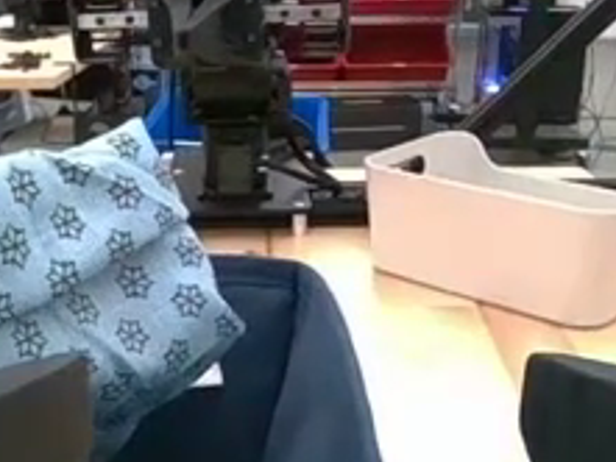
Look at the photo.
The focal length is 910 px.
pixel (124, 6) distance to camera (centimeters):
58.9
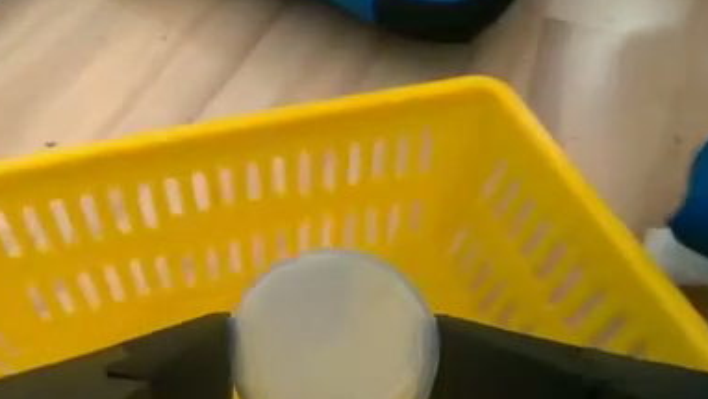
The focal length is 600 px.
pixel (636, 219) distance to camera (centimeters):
21.6
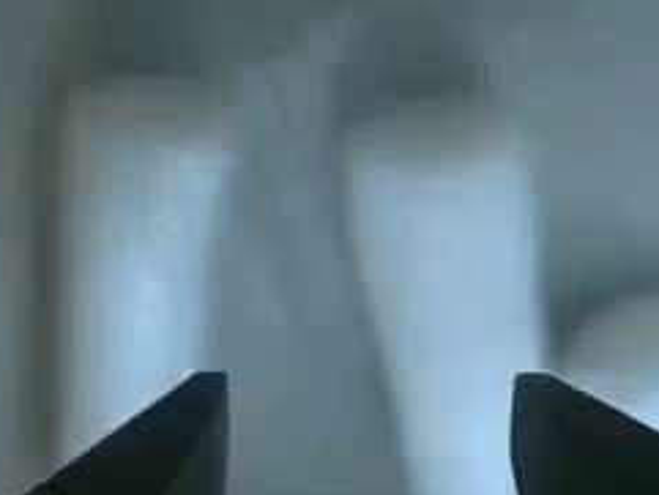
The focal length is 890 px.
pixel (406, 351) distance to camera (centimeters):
16.0
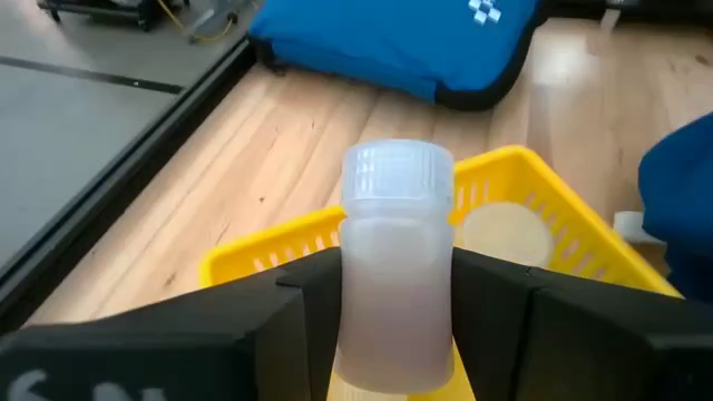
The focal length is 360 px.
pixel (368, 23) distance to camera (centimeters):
26.5
